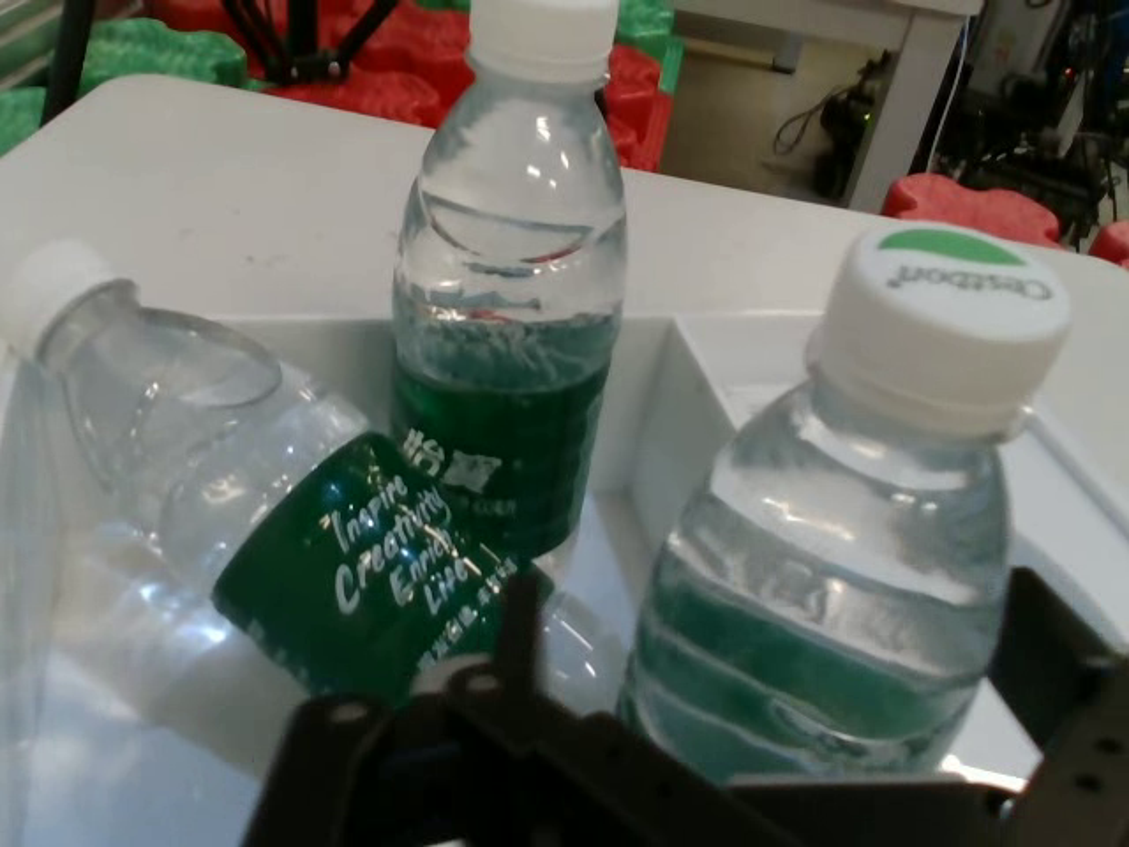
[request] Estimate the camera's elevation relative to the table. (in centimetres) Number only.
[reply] 26.0
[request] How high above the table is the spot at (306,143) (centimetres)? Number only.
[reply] 0.0
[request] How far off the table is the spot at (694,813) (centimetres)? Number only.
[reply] 17.2
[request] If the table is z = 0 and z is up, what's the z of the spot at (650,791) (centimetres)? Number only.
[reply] 17.0
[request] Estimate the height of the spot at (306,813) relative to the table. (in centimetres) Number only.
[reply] 16.2
